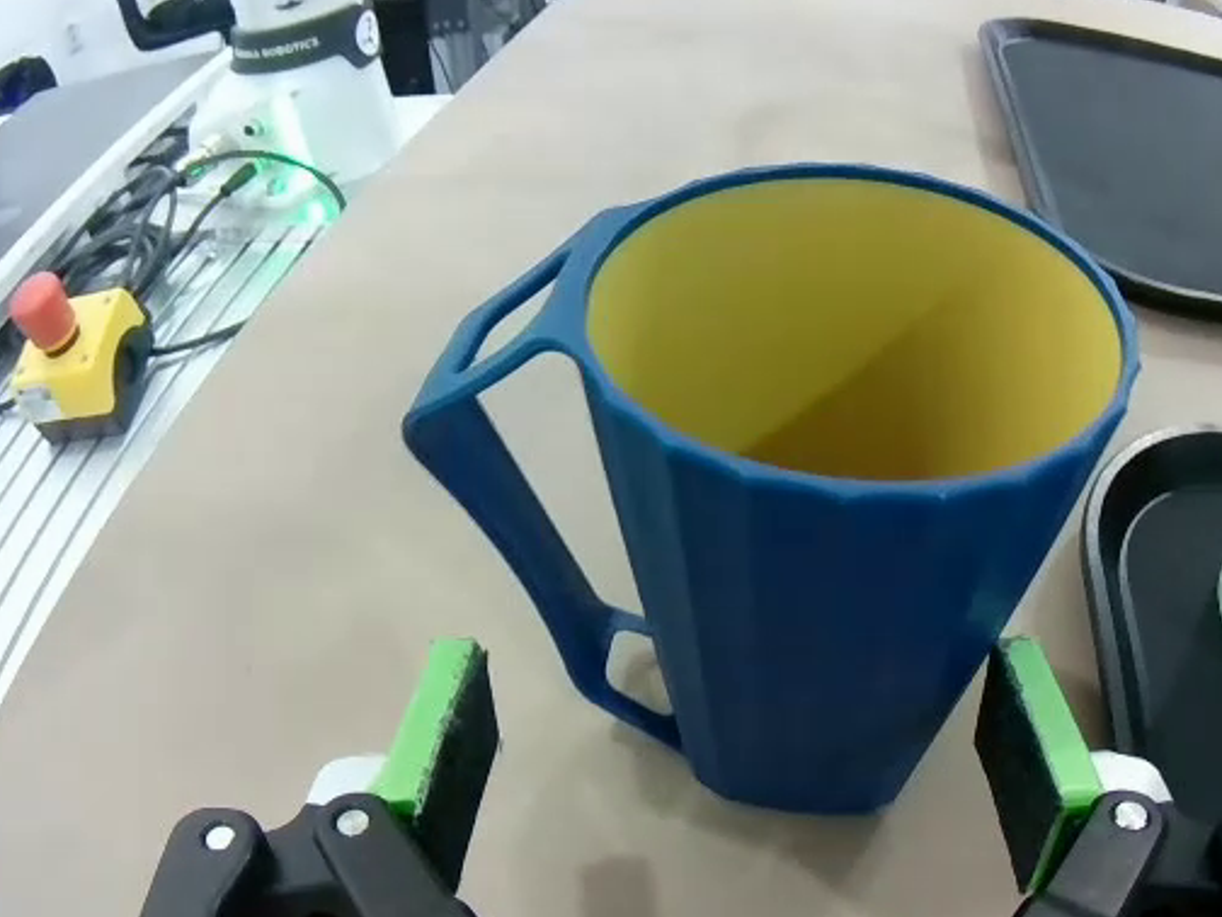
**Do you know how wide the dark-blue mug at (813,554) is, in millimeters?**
91 millimeters

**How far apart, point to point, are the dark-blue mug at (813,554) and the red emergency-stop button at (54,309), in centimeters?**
52.5 centimeters

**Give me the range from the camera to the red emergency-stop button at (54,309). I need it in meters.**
0.403 meters

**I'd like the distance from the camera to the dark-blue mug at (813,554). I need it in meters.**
0.099 meters

